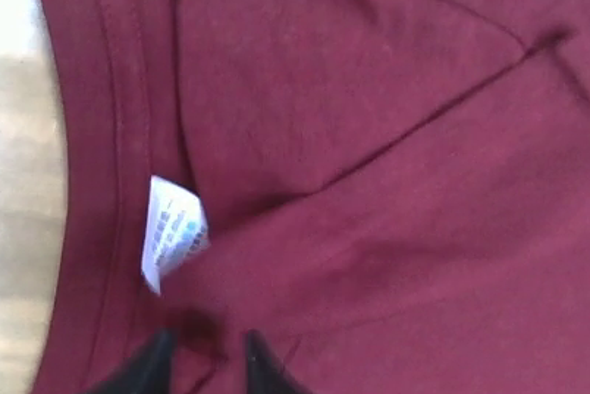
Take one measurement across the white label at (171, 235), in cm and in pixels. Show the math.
True span ≈ 2.0 cm
Edge pixels: (145, 233), (207, 240)
Span in pixels = √((207 - 145)² + (240 - 233)²) = 62 px
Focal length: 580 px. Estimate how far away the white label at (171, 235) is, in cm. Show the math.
Depth = focal length × true span / span in pixels = 580 × 2.0 / 62 = 18.7 cm
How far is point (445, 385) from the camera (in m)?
0.24
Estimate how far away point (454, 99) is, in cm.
20.2
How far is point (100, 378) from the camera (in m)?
0.19
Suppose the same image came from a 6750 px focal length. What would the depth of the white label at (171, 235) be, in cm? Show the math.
Depth = focal length × true span / span in pixels = 6750 × 2.0 / 62 = 217.7 cm
